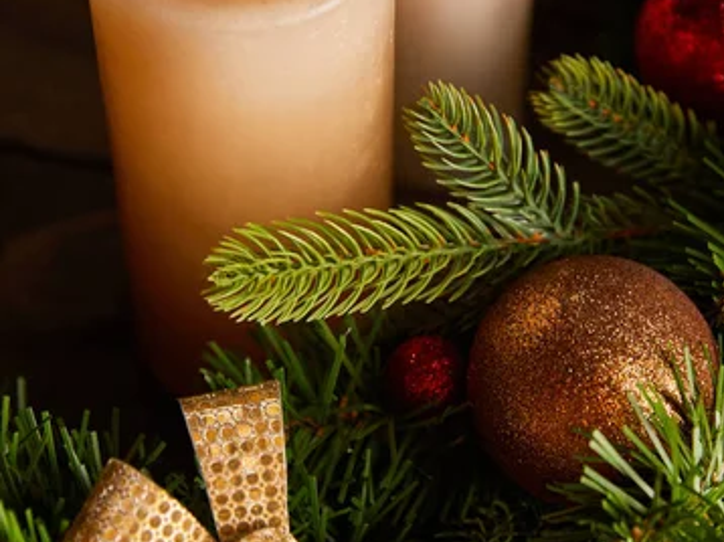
The distance from the camera to the gold christmas ball @ (x=579, y=360) is 52 centimetres.
The cream colored candle @ (x=235, y=47) appears at a camera distance of 55 centimetres.
The estimated depth of the surface at (x=702, y=162) from the camera is 60 centimetres.
The depth of the surface at (x=603, y=393) is 52 centimetres.
The surface at (x=243, y=25) is at a depth of 55 centimetres.
Measured from the camera, the surface at (x=433, y=1) is 63 centimetres away.
